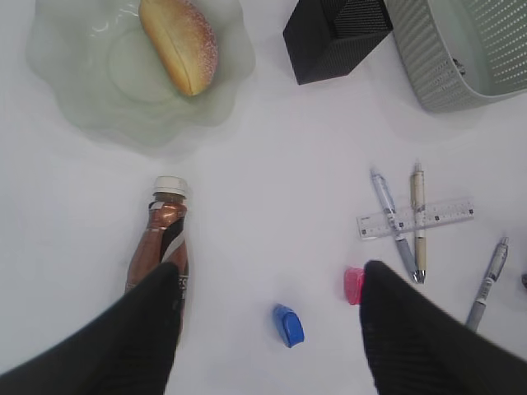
Q1. Which way would a fan aimed from the blue sharpener at the bottle at pixel (161, 244) push the air, right or left as seen by the camera?
A1. Left.

Q2. After turning the image a quarter turn clockwise, would the blue sharpener sit above or below the bottle at pixel (161, 244)?
A2. Below.

Q3. If you cropped rows off the bottom of the photo one at a time, which of the bottle at pixel (161, 244) or the blue sharpener would disappear first?
A3. The blue sharpener.

Q4. Counting pixel rows from the top of the image, which of the bottle at pixel (161, 244) or the blue sharpener has the higher row index?
A4. The blue sharpener.

